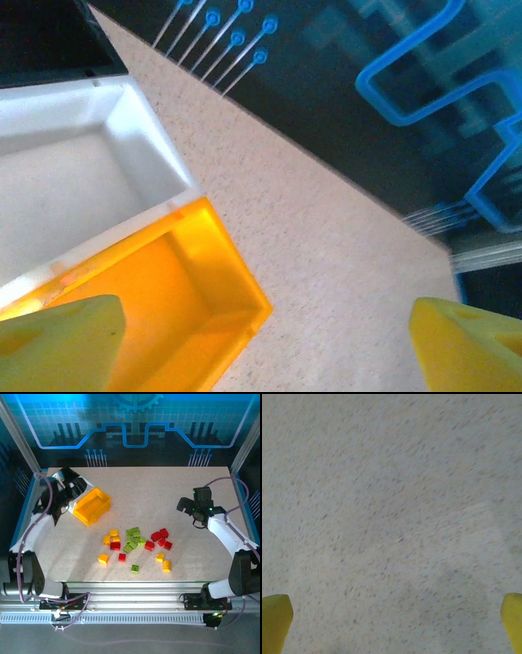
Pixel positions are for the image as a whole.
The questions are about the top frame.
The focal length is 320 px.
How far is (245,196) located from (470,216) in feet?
1.82

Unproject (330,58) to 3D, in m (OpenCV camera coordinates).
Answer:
(0.089, -0.175, 0.405)

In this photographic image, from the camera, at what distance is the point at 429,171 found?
57.8cm

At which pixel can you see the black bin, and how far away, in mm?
[49,41], 294 mm

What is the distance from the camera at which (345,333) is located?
1.493ft

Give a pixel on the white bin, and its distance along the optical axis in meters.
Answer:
(65, 164), 0.285 meters

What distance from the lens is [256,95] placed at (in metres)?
0.46

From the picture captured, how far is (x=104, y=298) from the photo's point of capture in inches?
3.33

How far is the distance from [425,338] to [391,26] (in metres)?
0.38

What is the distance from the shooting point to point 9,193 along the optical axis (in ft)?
0.82

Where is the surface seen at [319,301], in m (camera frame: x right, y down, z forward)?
(0.082, 0.148, 0.443)

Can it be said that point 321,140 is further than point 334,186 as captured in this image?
No

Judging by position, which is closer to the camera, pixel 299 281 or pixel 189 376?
pixel 189 376

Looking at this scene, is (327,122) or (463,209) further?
(463,209)

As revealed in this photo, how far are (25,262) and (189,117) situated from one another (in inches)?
9.53

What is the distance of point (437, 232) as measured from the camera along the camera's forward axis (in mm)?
769

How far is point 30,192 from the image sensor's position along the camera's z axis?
259 millimetres

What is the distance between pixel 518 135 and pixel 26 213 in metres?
0.64

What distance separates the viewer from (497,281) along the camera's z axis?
2.583 feet
